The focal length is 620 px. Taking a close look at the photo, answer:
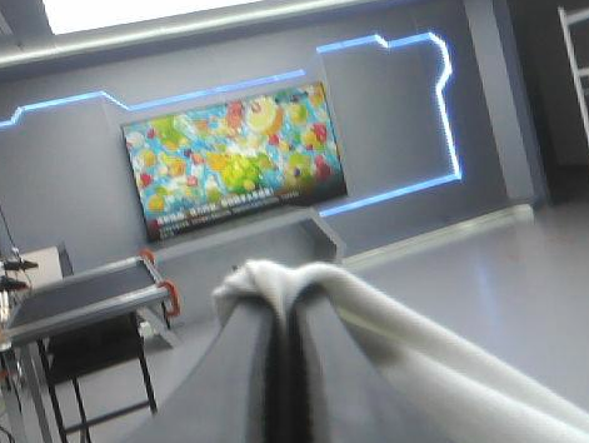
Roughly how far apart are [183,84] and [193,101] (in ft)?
0.592

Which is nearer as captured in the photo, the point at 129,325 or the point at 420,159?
the point at 129,325

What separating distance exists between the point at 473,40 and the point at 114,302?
15.573 ft

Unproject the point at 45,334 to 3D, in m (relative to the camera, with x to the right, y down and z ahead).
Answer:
(-0.997, 0.450, 2.526)

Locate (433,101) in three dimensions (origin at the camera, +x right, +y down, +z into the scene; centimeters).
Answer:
(134.3, -115.8, 594.2)

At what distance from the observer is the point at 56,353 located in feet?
9.357

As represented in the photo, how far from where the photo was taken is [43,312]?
9.206 feet

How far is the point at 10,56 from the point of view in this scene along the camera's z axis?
15.464 ft

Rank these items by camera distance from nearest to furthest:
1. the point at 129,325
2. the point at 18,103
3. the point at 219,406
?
the point at 219,406 → the point at 129,325 → the point at 18,103

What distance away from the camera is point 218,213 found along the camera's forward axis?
535.1 centimetres

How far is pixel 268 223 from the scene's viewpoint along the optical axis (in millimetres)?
5455

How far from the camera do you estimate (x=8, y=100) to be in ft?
16.160

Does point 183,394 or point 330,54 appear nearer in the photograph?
point 183,394

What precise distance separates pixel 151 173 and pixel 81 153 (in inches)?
23.23

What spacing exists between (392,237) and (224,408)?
5.863 meters

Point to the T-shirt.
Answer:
[412,358]

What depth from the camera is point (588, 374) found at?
10.272 feet

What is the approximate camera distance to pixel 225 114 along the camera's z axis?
17.561 feet
